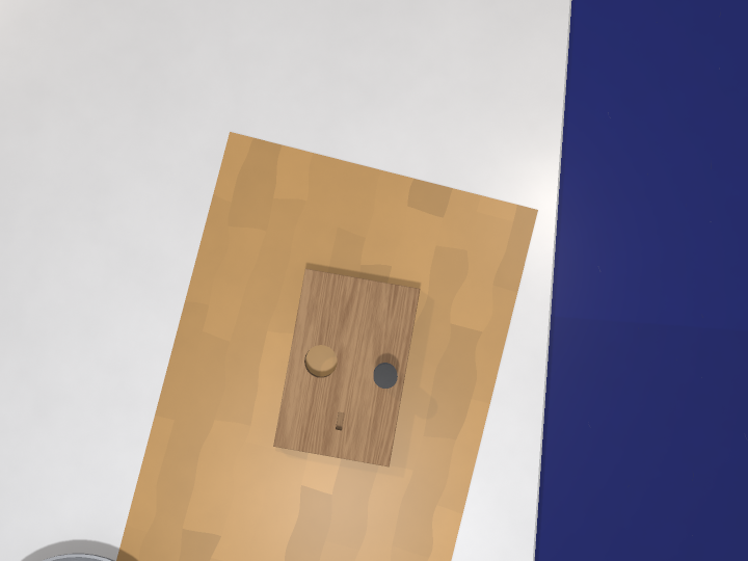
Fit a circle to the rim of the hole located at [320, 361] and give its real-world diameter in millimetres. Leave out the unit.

26

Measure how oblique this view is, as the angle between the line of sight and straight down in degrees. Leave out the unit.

2

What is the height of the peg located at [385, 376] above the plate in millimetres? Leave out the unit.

17

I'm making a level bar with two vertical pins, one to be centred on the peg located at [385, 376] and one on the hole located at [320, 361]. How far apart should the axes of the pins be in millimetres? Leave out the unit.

53

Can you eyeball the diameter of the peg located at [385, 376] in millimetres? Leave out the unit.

19

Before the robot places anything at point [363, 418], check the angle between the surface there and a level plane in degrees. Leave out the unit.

0

